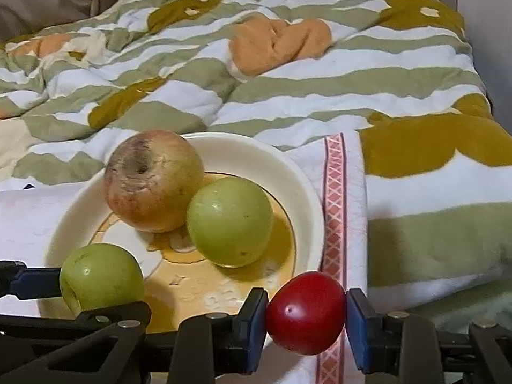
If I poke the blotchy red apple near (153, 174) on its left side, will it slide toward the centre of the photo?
yes
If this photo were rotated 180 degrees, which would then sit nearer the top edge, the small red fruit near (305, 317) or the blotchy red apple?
the small red fruit
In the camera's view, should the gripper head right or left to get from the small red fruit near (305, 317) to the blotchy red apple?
left
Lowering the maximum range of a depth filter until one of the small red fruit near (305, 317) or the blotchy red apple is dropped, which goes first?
the blotchy red apple
